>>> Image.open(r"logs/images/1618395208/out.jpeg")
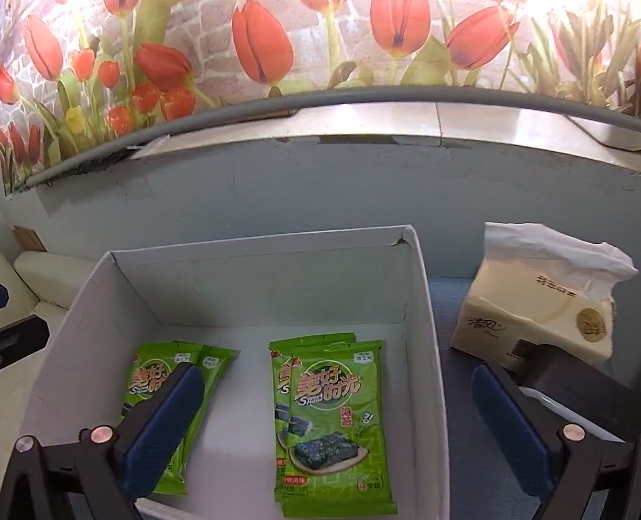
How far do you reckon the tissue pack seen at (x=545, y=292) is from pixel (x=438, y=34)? 258 mm.
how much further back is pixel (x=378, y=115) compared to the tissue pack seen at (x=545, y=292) 178 mm.
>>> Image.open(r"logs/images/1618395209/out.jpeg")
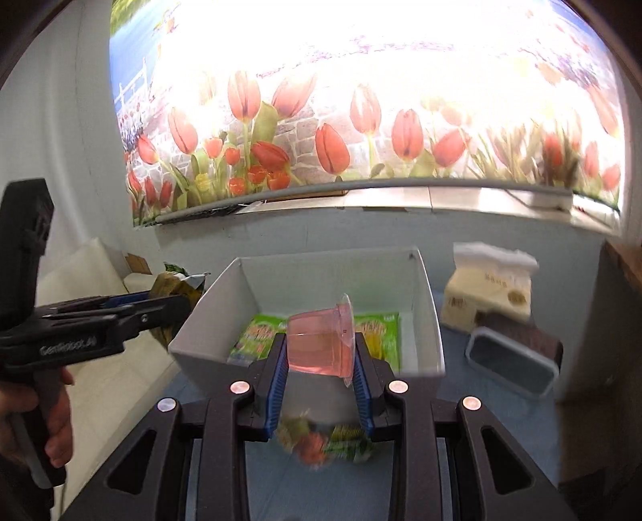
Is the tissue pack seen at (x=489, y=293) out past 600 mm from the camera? No.
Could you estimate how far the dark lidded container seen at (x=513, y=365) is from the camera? 219 mm.
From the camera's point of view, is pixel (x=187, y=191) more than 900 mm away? No.
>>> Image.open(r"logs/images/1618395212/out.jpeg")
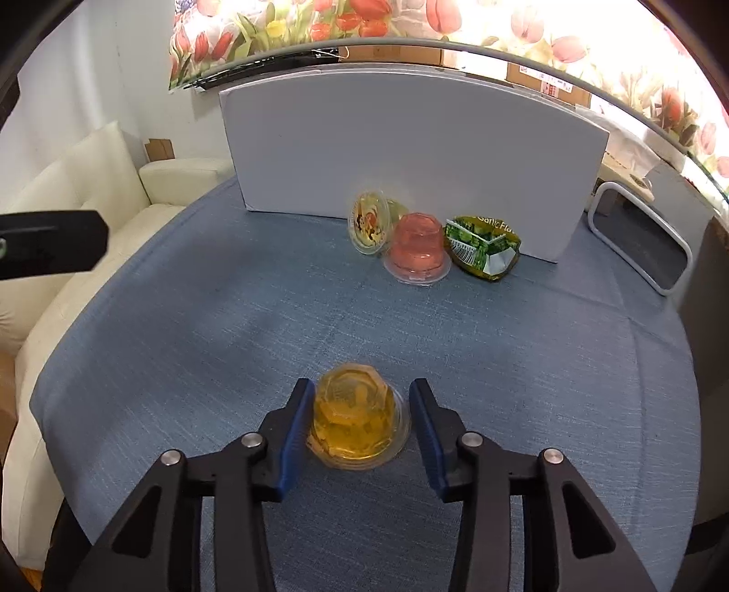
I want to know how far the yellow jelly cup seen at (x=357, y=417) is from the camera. 106 mm.
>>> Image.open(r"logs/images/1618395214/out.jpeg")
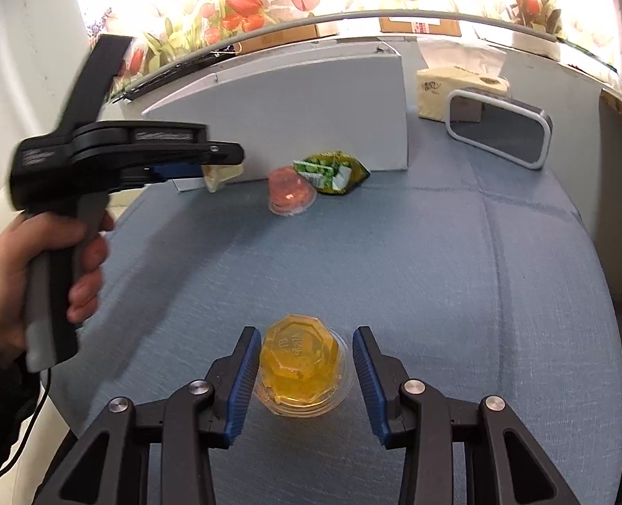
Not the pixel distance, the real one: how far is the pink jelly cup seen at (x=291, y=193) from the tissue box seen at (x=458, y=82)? 285 mm.
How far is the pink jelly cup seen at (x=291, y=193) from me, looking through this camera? 253 mm.
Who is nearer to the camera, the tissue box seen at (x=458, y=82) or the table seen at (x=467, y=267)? The table.
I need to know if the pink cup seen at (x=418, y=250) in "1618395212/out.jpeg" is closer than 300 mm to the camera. Yes.
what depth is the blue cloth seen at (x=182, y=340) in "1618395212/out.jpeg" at 152 mm.
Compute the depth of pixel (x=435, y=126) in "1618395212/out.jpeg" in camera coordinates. 142 mm.
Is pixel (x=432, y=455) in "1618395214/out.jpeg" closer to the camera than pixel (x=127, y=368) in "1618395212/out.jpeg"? Yes.
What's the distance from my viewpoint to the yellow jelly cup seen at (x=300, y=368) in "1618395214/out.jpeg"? 109 mm.
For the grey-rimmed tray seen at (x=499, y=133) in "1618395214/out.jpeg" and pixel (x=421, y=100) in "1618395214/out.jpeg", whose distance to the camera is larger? Pixel (x=421, y=100) in "1618395214/out.jpeg".
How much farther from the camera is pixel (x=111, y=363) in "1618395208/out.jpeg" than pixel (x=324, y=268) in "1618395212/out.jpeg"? 73 mm.
